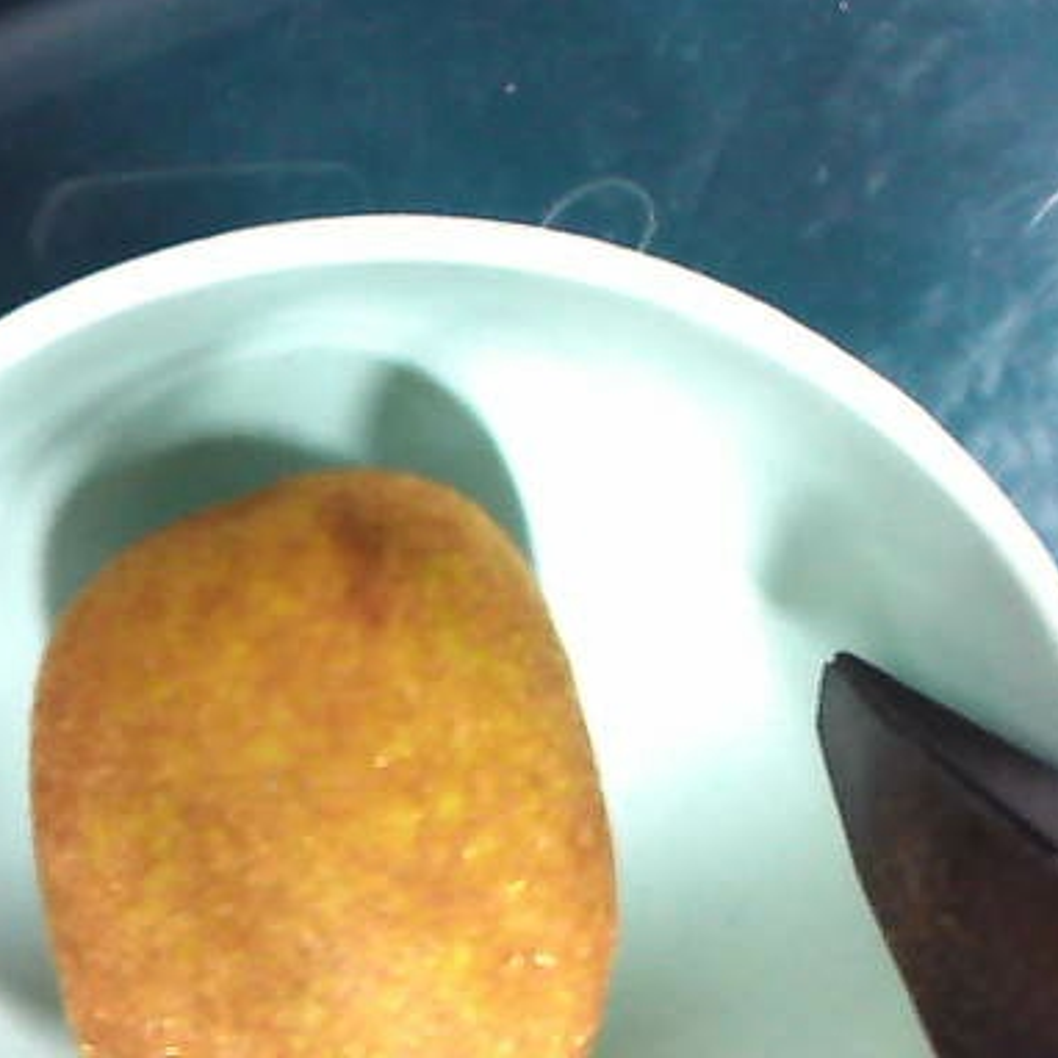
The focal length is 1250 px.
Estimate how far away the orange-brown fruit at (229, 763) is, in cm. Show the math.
Actual size ≈ 5.3 cm
Opposite edges: (31, 763), (594, 763)
Apparent size = 594 − 31 = 563 px
Depth = focal length × actual size ÷ apparent size = 1250 × 5.3 ÷ 563 = 11.8 cm
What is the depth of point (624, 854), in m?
0.15
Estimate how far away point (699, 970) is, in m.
0.14
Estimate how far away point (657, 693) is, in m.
0.15
